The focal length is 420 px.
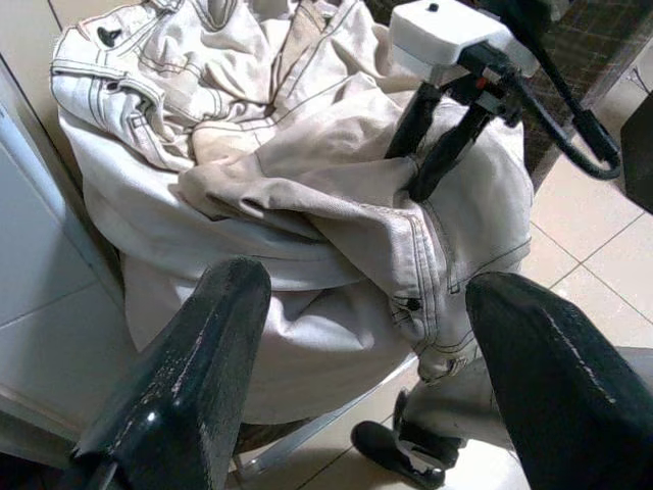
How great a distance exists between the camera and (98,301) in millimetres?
405

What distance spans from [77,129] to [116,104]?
36 millimetres

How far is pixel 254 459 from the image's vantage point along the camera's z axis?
0.742 m

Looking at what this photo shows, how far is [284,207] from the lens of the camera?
259mm

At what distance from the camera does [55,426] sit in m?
0.486

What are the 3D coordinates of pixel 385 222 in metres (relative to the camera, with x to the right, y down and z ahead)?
(0.034, -0.014, 0.259)

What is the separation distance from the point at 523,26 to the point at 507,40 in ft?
0.050

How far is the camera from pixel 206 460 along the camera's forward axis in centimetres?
6.3

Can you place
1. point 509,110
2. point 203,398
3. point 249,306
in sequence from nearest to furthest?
point 203,398
point 249,306
point 509,110

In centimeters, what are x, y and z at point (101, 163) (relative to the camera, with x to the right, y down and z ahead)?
(-15.9, -5.6, 28.8)

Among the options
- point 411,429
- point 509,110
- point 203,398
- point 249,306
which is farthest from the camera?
point 411,429

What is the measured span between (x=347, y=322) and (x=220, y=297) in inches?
9.01

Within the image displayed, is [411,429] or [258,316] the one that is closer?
[258,316]

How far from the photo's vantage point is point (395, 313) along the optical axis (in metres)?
0.295

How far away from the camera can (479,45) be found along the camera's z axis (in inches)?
7.92

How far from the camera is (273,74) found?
0.401 metres

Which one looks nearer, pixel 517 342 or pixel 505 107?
pixel 517 342

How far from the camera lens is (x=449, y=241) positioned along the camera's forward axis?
0.293 m

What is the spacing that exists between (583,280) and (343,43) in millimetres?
1000

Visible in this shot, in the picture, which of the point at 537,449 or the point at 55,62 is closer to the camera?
the point at 537,449

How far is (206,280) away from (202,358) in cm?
2.6

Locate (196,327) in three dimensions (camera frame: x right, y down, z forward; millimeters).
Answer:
(-22, 14, 68)

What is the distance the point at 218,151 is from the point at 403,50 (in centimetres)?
18.7
